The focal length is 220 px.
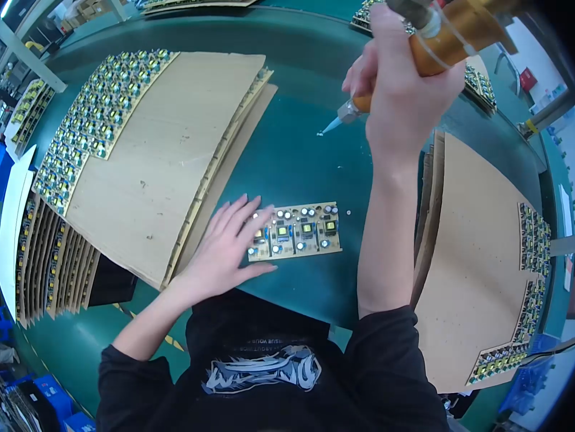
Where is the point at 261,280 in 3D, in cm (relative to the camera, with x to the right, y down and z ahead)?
(-3.8, 9.6, 31.9)

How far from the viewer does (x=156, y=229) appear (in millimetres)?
271

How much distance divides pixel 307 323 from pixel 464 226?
34.2cm

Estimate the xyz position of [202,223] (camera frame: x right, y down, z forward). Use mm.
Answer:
(-129, 11, 321)

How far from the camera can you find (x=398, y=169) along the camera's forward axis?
5.24 inches

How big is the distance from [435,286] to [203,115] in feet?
1.385

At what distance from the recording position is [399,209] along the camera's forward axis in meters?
0.157

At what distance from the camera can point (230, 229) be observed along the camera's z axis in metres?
0.290

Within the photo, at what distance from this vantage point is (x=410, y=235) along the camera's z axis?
18.7 cm

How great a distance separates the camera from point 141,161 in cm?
28.9

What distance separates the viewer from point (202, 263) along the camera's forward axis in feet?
0.883

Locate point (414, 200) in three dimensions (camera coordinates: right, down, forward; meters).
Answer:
(0.100, -0.012, 0.155)

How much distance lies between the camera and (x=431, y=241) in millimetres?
285

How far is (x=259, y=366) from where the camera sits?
1.077 feet
